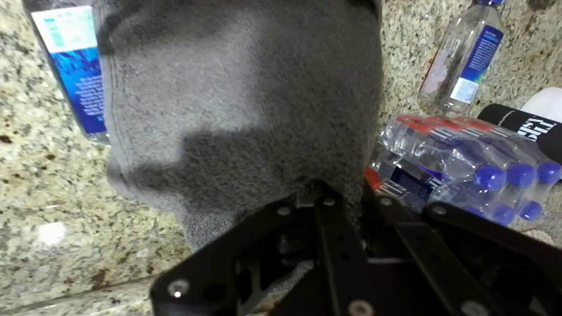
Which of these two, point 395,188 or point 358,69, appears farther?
point 395,188

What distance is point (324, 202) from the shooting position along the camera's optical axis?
0.421ft

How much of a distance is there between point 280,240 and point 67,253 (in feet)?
1.307

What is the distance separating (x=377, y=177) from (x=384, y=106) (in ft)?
0.383

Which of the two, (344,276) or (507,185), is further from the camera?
(507,185)

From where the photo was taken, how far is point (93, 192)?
379mm

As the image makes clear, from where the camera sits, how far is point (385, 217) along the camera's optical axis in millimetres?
117

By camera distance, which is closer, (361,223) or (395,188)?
(361,223)

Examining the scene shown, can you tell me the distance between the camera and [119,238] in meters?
0.418

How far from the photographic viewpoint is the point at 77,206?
0.379m

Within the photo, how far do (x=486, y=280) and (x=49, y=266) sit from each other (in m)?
0.444

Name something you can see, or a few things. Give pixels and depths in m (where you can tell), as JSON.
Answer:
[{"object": "bottle pack", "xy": [460, 158], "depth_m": 0.410}, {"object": "towel", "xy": [246, 101]}]

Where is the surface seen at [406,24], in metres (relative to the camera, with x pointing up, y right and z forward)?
(0.189, 0.174, 0.454)

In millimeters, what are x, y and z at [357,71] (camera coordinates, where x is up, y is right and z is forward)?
(43, 36, 157)

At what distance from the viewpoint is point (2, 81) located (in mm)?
302

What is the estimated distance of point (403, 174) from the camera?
0.486 meters

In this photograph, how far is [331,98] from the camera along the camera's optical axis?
15.0 cm

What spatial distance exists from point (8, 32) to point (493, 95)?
2.312 ft
